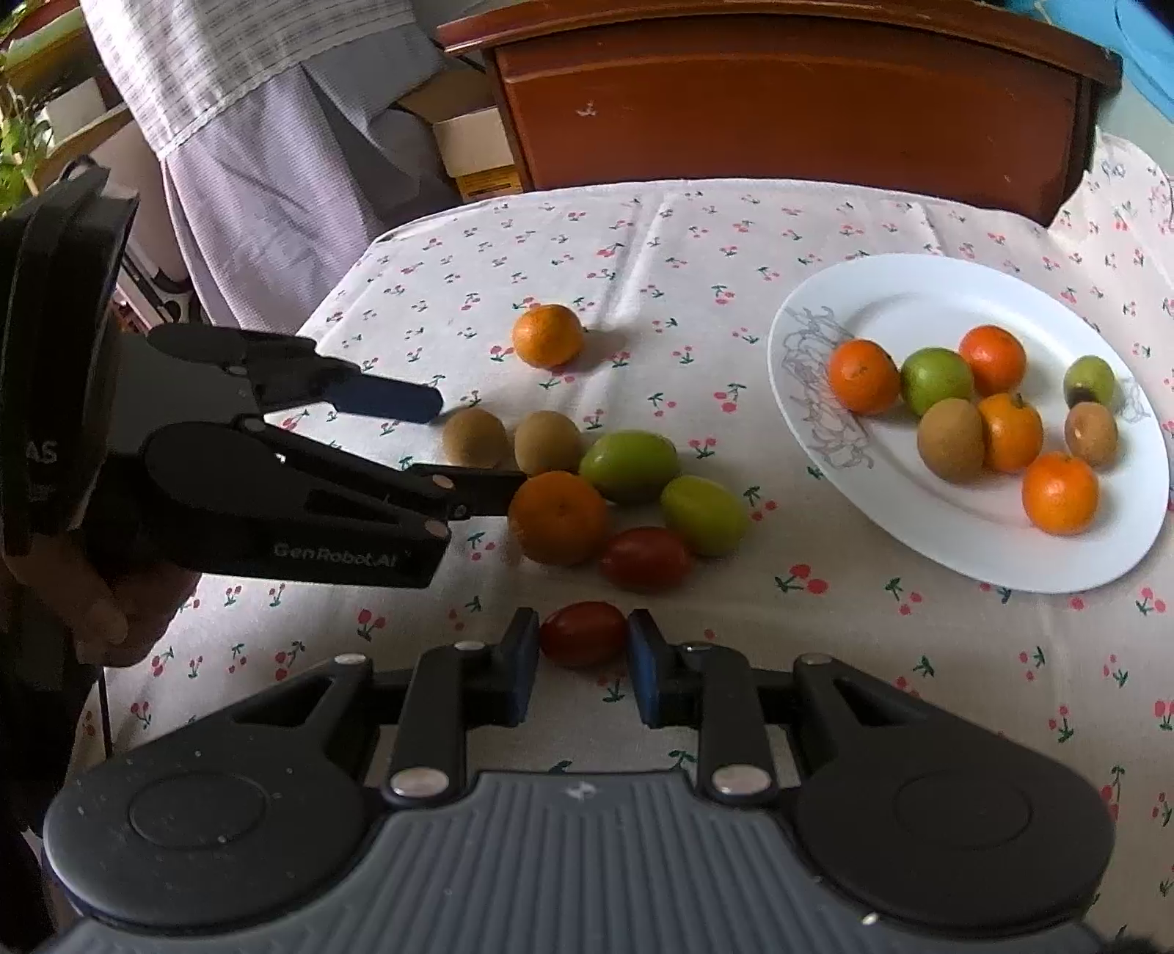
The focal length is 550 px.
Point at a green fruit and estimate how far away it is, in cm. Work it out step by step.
Position in the image: (703, 511)
Edges: (671, 481), (737, 545)
Apparent size = sqrt((737 - 671)**2 + (545 - 481)**2) = 92 px
Real size ~ 3.1 cm
Distance from the camera = focal length * real size / apparent size = 550 * 3.1 / 92 = 18.5 cm
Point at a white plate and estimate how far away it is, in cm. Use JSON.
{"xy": [907, 303], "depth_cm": 23.2}
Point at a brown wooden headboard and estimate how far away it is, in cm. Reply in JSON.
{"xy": [968, 100], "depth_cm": 22.2}
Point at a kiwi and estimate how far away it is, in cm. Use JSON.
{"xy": [952, 448], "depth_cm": 16.0}
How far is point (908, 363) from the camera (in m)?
0.183
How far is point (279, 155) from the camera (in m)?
0.442
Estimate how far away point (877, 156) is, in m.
0.290
